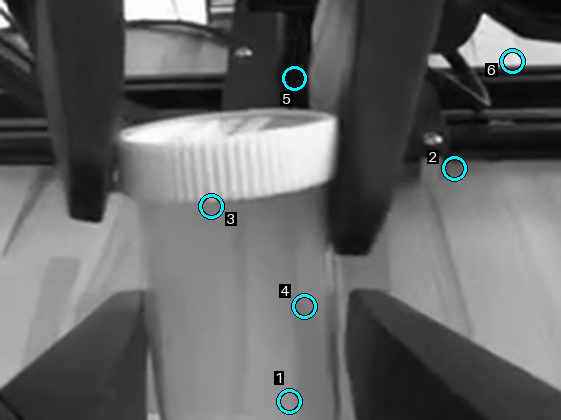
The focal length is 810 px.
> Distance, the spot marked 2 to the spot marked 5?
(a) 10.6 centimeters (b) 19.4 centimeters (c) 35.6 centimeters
(a) 10.6 centimeters
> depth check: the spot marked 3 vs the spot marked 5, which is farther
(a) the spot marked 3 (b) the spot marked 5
(b) the spot marked 5
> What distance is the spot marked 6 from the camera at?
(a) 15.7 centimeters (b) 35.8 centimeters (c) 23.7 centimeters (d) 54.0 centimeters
(d) 54.0 centimeters
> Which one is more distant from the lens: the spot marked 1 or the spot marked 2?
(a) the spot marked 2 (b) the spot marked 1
(a) the spot marked 2
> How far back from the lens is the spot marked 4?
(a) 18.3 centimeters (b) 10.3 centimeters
(b) 10.3 centimeters
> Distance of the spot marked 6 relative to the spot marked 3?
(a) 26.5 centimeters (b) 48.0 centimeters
(b) 48.0 centimeters
